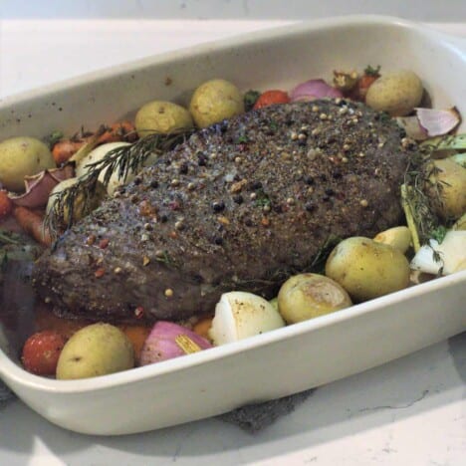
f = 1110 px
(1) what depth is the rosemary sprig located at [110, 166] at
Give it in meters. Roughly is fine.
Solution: It's about 0.69 meters away.
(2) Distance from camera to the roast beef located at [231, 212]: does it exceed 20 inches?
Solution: Yes
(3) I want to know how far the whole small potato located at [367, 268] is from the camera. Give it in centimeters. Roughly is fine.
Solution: Maybe 63 centimeters.
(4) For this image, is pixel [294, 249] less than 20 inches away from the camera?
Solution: No
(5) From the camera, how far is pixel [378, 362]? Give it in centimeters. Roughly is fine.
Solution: Pixel [378, 362] sits about 63 centimeters away.
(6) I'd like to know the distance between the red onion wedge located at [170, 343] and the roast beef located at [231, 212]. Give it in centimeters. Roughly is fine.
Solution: Approximately 9 centimeters.
